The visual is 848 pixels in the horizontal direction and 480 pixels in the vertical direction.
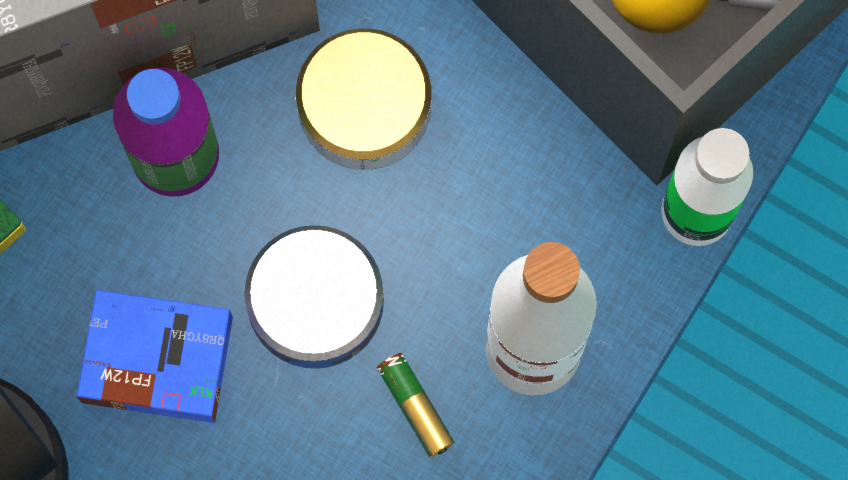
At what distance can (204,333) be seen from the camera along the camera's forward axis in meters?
1.567

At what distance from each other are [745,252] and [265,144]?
0.872m

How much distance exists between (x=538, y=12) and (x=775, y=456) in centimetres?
91.6

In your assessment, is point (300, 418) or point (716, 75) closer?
point (716, 75)

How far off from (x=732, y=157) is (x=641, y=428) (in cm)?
91.0

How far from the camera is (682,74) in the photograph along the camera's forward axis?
1629 millimetres

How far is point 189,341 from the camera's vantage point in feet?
5.136

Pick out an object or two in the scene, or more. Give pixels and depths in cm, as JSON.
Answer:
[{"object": "bottle", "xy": [540, 320], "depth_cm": 142.0}]

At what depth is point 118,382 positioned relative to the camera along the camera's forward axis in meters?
1.560

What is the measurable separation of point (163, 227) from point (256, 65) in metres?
0.121

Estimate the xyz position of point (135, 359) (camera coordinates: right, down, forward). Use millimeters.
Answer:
(-176, 73, 1563)

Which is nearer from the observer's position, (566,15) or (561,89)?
(566,15)

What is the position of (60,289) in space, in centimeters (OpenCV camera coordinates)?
(-22.8, 3.1, 160.1)

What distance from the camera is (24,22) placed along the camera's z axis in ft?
4.683

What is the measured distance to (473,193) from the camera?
1.615m

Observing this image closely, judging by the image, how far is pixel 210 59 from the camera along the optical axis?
5.275ft

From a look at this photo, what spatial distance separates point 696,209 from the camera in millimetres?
1523
